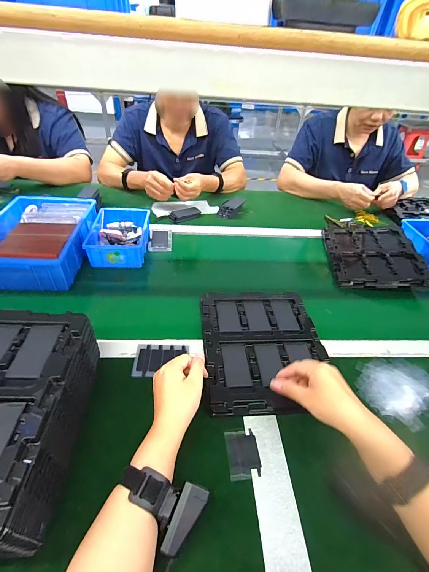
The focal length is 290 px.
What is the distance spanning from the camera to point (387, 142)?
113.1cm

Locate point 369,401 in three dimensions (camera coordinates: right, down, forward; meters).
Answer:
(0.254, 0.190, 0.468)

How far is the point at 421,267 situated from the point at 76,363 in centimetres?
78.5

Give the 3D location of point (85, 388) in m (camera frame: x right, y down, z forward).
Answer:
(-0.192, 0.154, 0.425)

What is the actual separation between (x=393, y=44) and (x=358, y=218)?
78.3 cm

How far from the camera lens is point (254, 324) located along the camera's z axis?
574 millimetres

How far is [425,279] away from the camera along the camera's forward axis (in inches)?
27.01

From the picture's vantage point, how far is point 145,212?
0.825 m

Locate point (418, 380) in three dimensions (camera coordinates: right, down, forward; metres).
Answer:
(0.358, 0.167, 0.503)

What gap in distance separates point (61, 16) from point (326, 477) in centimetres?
57.5

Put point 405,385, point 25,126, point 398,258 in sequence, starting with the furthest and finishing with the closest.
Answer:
point 25,126 > point 398,258 > point 405,385

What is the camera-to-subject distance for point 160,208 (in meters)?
0.971

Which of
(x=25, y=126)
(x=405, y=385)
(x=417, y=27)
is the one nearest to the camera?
(x=417, y=27)

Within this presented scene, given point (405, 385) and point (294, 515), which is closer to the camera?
point (294, 515)

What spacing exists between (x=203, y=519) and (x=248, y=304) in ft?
1.259

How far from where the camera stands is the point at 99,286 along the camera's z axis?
719mm

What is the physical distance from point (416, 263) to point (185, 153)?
2.915 feet

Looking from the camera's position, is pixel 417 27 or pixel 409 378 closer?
pixel 417 27

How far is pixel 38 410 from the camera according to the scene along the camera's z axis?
1.065ft

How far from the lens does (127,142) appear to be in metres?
1.130

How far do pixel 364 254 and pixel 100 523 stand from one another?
79.7 centimetres

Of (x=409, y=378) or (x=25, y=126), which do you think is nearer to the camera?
(x=409, y=378)

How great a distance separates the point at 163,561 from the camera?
0.290 metres
